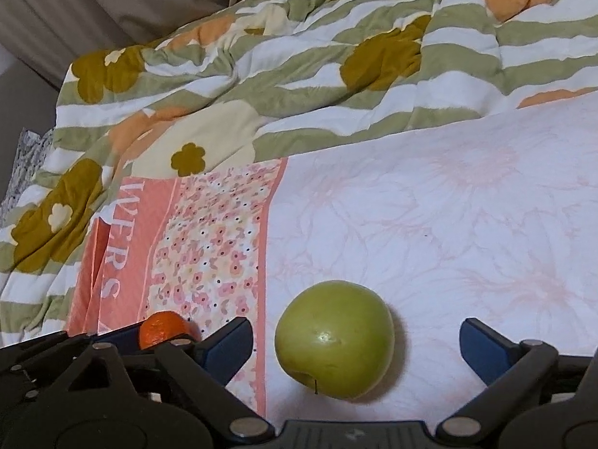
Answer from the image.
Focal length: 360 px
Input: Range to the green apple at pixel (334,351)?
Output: 14.4 cm
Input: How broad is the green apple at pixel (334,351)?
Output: 5.3 cm
